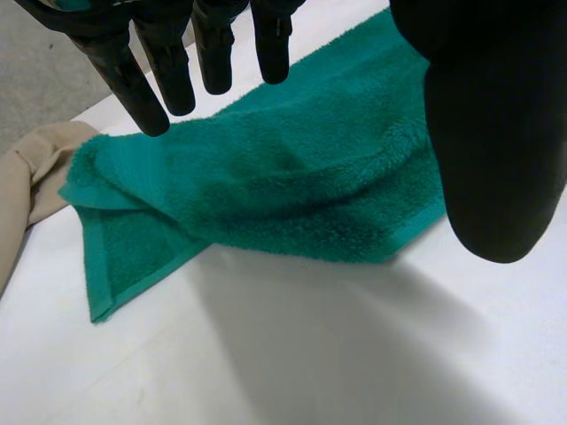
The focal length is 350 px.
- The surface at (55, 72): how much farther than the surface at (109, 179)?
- About 305 mm.
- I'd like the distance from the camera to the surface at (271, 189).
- Close to 203 mm.
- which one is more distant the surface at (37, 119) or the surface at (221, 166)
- The surface at (37, 119) is the farther one.
